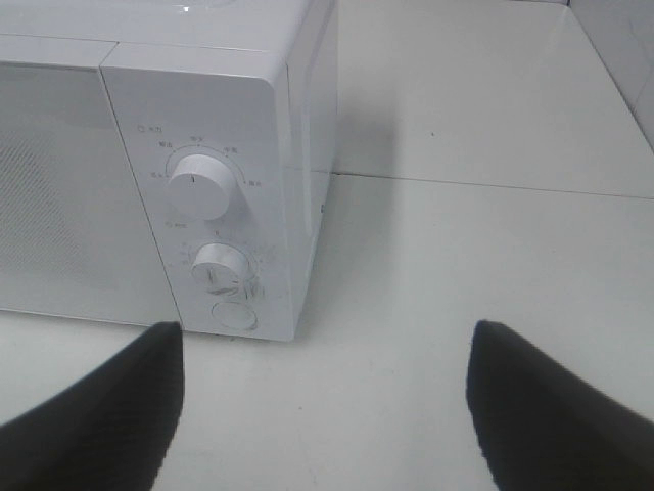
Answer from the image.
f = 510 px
Is the microwave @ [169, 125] located on the left relative to the gripper in this image?
=> Yes.
How far forward until the jaws are level with the microwave, in meters?
=> 0.193 m.
In the camera on the hand, the microwave is how much up or down from the gripper center line, in meters?
=> Up: 0.022 m.
